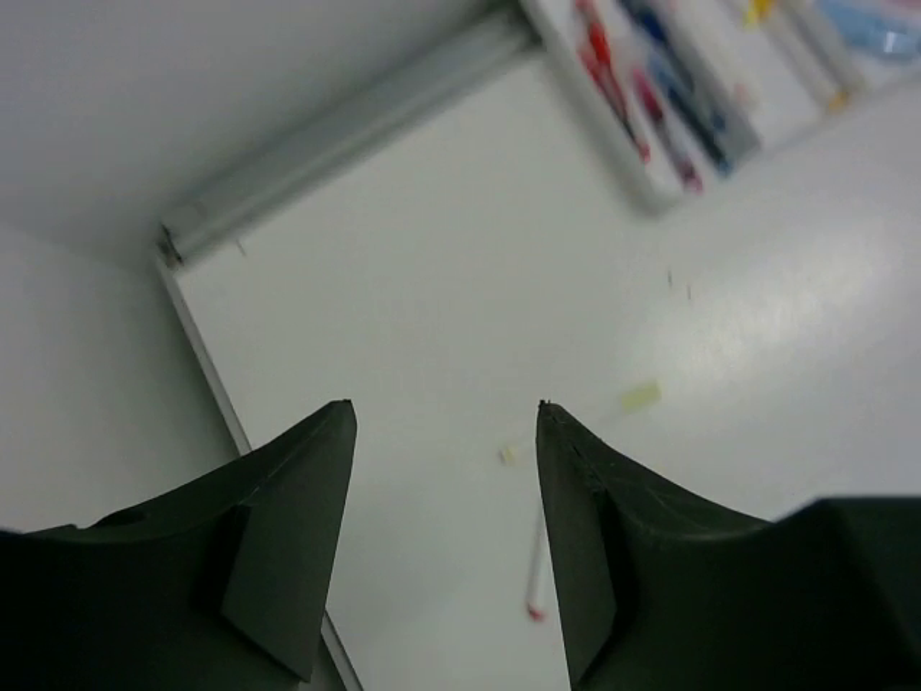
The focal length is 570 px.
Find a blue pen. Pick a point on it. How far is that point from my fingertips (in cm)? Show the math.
Where the fingertips would meet: pixel (440, 416), depth ≈ 14.9 cm
Blue pen: pixel (659, 72), depth ≈ 44.7 cm
Forward = object depth - fingertip depth = 44.7 - 14.9 = 29.8 cm
Right of the fingertips ≈ 16.1 cm
Down from the fingertips ≈ -23.7 cm
Straight-line distance = sqrt(forward^2 + right^2 + down^2) = sqrt(29.8^2 + 16.1^2 + (-23.7)^2) = 41.3 cm
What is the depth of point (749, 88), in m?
0.434
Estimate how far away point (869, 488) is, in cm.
38.4
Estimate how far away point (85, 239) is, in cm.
48.6
